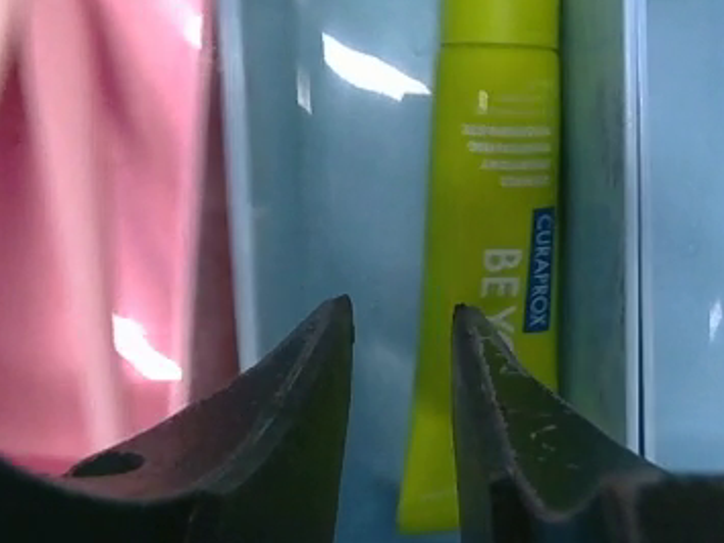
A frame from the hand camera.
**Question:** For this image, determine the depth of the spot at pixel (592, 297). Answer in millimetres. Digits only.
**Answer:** 174

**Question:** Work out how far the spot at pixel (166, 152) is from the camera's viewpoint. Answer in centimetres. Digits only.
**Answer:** 21.1

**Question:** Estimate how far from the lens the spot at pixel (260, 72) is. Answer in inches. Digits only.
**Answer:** 6.2

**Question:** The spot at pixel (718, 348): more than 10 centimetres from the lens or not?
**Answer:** Yes

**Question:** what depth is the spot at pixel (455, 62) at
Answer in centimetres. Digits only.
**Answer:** 18.2

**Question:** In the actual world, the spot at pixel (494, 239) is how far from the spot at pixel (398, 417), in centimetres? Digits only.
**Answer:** 6.1

